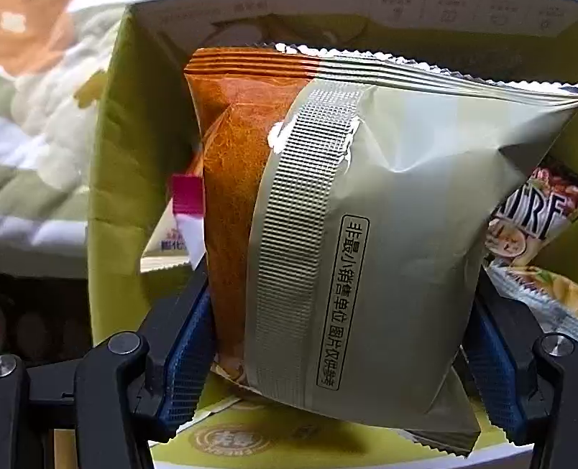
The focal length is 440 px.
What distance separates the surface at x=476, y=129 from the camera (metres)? 0.081m.
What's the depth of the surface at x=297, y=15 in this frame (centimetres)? 23.4cm.
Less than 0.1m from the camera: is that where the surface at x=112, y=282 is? No.
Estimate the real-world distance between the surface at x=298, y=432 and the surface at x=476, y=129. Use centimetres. 19.2cm.
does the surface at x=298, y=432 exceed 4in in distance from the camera Yes.
